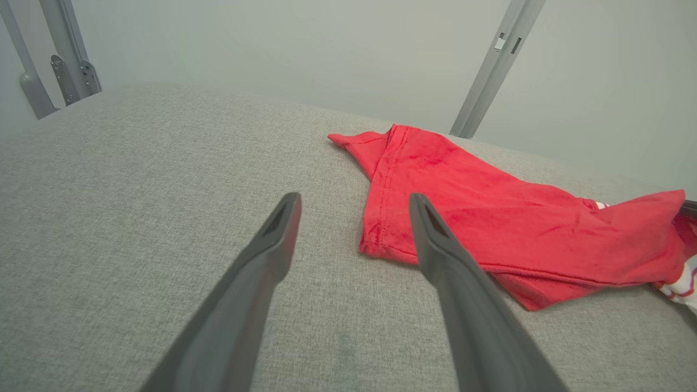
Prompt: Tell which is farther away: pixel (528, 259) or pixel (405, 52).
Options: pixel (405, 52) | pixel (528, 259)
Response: pixel (405, 52)

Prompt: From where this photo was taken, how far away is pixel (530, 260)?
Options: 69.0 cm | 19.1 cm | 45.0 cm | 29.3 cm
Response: 19.1 cm

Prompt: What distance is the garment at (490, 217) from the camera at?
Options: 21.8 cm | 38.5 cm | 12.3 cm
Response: 21.8 cm

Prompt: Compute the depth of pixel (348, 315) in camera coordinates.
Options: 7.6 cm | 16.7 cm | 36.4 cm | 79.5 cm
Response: 16.7 cm

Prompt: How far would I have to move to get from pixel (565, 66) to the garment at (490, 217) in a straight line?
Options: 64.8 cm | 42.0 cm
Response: 64.8 cm

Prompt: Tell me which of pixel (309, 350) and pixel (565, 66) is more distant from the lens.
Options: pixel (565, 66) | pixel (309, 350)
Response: pixel (565, 66)

